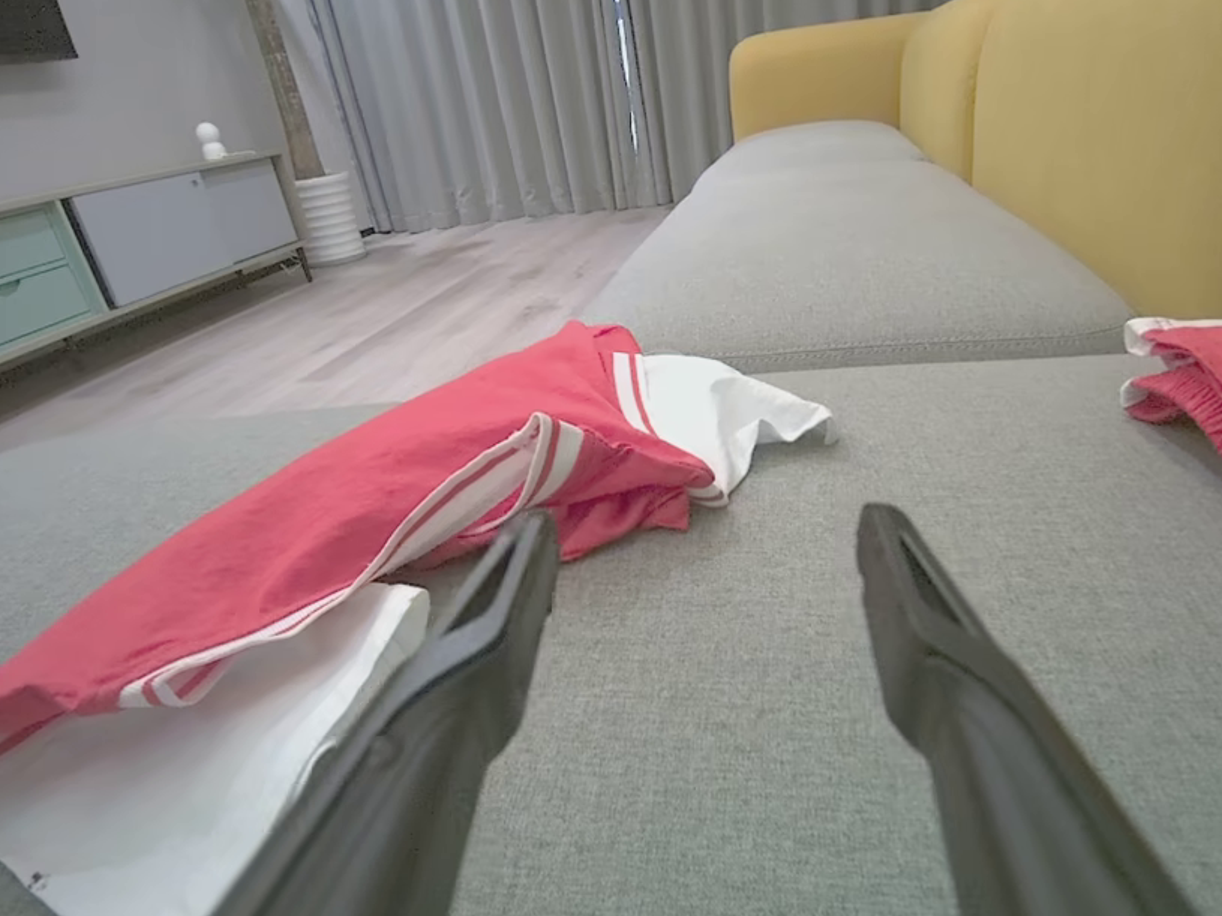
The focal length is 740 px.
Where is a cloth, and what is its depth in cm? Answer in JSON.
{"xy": [119, 804], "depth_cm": 22.6}
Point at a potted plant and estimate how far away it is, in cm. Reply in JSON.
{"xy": [326, 230], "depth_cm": 310.6}
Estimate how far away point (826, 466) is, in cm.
34.5
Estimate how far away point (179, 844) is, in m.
0.21
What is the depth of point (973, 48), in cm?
146.0
